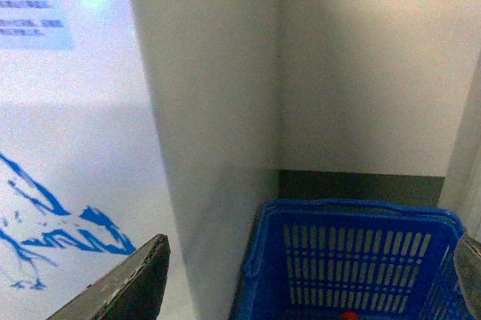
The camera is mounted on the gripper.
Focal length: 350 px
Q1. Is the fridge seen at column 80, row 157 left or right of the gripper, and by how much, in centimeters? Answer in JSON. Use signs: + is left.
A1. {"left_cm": 13.7}

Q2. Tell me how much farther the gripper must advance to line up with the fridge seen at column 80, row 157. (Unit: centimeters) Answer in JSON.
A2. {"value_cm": 12.1}

